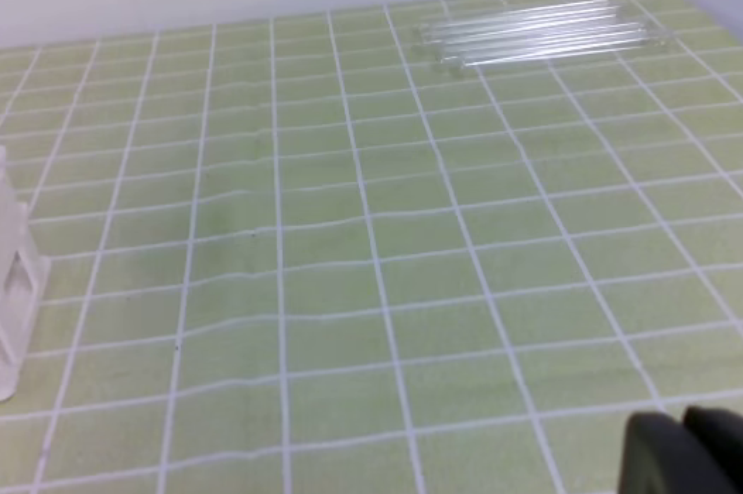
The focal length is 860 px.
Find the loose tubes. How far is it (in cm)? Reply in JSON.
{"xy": [537, 31], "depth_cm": 64.2}
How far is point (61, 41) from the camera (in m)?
0.707
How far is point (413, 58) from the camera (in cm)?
62.4
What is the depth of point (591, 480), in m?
0.304
